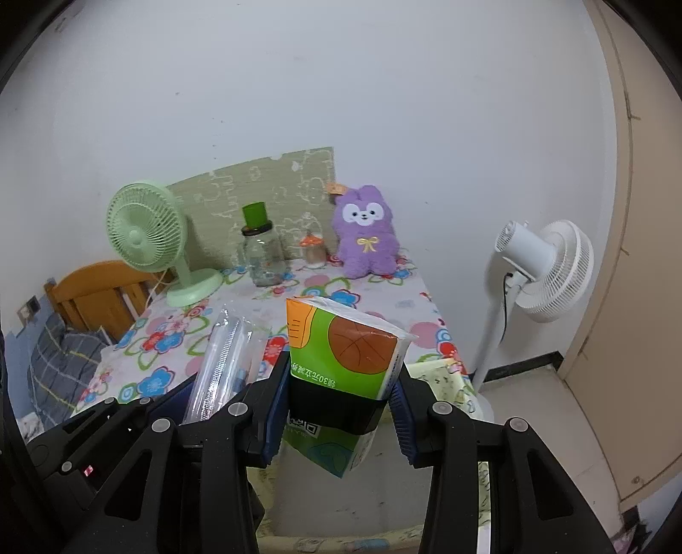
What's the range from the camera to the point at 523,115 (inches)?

I'd say 18.5 in.

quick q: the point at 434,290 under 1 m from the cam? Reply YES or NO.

YES

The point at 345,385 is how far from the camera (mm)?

It's about 94 mm away.

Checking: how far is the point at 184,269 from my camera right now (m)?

Close to 0.593 m.

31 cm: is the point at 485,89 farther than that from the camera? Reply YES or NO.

YES

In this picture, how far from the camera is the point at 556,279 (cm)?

Approximately 46.5 cm.

